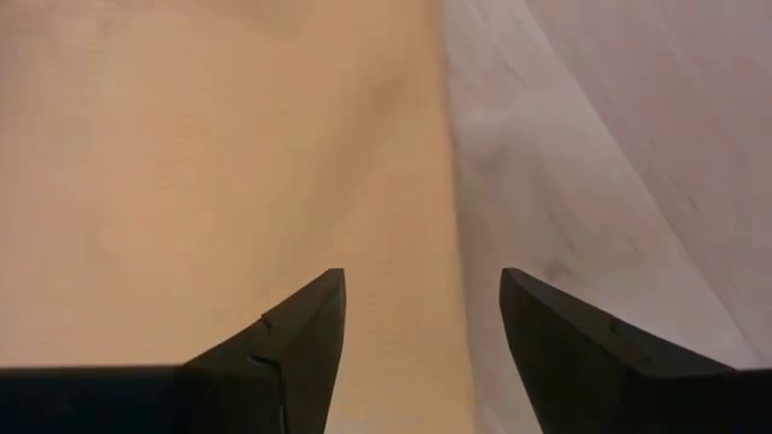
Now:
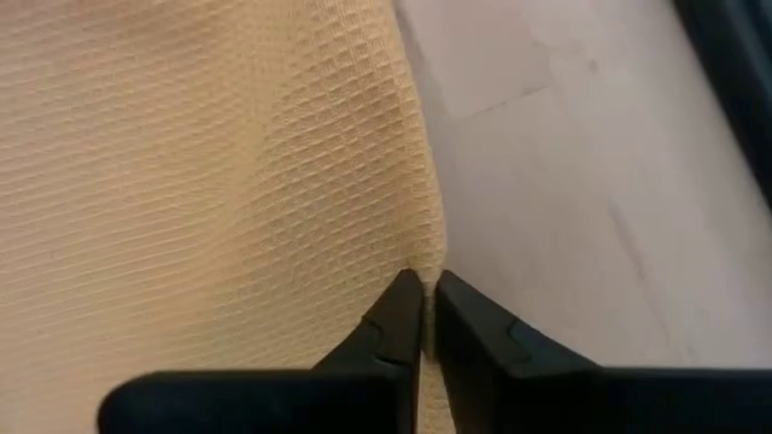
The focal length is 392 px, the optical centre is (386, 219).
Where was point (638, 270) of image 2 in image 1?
out of view
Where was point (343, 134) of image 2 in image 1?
out of view
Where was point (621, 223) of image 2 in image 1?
out of view
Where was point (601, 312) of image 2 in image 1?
out of view
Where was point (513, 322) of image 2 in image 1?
on the gripper
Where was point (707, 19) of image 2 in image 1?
out of view
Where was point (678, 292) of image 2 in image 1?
out of view
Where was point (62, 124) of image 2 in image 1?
out of view
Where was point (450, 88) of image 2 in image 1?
out of view
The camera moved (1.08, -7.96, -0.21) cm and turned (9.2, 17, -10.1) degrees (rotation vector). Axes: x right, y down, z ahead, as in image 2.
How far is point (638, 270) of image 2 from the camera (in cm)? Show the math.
Match in image 1: out of view, so can't triangulate
Depth ≈ 17.0 cm
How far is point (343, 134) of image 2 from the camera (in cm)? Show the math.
Match in image 1: out of view, so can't triangulate
Depth ≈ 11.6 cm
